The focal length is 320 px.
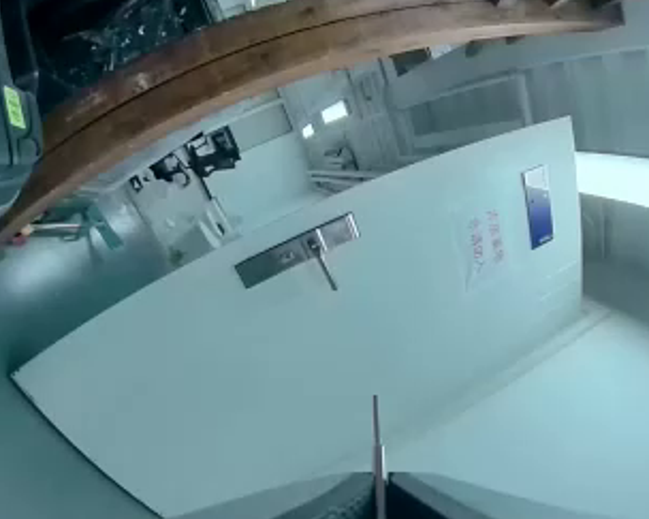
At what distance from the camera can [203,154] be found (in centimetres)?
483.1

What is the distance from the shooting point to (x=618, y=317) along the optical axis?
3.554ft

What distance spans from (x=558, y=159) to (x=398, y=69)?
1996 mm

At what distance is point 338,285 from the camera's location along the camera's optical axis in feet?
3.012

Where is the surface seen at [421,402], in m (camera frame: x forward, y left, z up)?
(1.094, -0.360, -0.538)

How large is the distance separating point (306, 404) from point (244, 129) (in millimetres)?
4842

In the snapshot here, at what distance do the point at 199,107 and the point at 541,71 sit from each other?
70.31 inches

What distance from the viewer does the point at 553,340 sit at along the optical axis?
45.02 inches

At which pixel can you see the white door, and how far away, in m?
(327, 374), 0.981 m

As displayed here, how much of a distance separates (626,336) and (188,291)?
164.6 cm

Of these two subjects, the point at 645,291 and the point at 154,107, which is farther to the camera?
the point at 645,291

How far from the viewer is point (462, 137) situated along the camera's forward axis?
234.5cm

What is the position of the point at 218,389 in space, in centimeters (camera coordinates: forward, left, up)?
(92.0, 33.0, -38.6)

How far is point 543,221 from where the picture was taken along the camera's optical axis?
1.009 metres

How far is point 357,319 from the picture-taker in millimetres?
955

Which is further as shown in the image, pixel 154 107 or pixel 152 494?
pixel 152 494

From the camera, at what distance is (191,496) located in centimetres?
99.4

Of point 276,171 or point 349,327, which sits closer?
point 349,327

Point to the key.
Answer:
(376, 455)
